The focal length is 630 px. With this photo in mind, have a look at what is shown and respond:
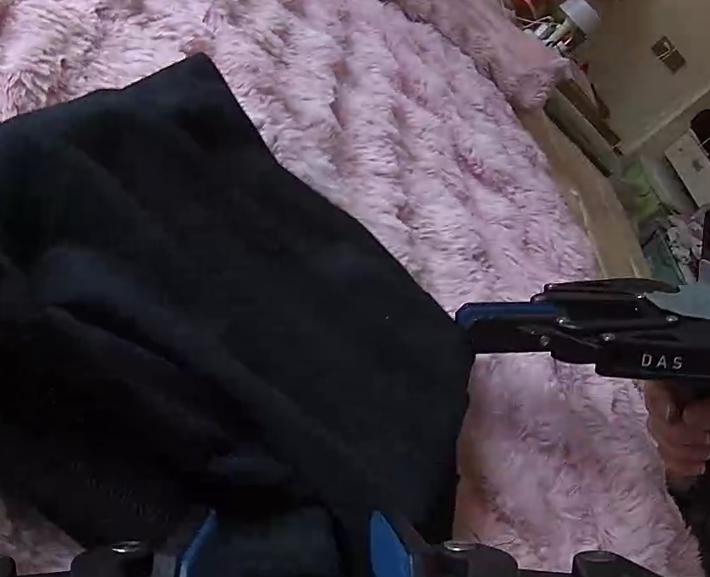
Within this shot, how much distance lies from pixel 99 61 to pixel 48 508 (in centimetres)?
26.1

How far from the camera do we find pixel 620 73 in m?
2.538

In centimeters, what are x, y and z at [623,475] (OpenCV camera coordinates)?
(18.5, 12.1, 38.9)

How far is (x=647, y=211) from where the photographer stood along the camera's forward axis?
2.556 metres

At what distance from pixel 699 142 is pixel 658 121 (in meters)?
0.222

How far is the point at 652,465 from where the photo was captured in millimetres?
435

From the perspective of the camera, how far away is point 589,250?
0.697 metres

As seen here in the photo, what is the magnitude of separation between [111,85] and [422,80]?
0.380 meters

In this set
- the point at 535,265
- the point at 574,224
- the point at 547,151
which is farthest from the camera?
the point at 547,151

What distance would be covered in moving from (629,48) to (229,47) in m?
2.562

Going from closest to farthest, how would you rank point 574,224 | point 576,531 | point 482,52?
point 576,531 < point 574,224 < point 482,52

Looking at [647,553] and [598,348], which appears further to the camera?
[647,553]

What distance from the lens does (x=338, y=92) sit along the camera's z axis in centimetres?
50.4

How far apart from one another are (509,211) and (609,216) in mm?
818

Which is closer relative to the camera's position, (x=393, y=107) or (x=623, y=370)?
(x=623, y=370)

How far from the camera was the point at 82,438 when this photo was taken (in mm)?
173

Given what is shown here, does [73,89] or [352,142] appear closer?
[73,89]

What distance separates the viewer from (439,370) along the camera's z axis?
0.297m

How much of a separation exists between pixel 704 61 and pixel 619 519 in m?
2.791

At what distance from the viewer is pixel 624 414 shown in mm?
450

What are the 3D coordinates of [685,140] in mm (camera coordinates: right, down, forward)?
(1553, -731, 2644)

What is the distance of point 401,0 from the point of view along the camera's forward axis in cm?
88.4

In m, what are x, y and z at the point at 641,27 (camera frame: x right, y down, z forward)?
(1.236, -1.147, 2.362)
